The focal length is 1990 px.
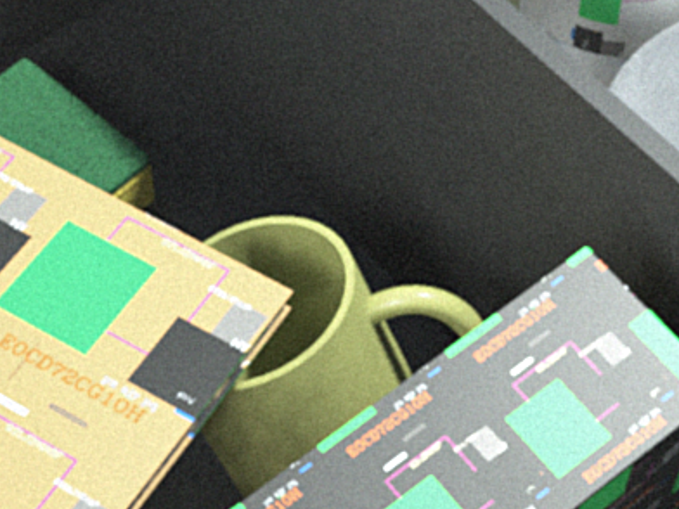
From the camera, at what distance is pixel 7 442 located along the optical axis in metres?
0.656

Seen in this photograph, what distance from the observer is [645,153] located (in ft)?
2.122

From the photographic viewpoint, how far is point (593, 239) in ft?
2.323

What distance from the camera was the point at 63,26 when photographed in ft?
3.174

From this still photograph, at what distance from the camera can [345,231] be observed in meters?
0.896

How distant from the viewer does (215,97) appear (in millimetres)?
942

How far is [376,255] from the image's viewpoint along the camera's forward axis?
88.2cm

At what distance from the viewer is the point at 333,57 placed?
80.7cm
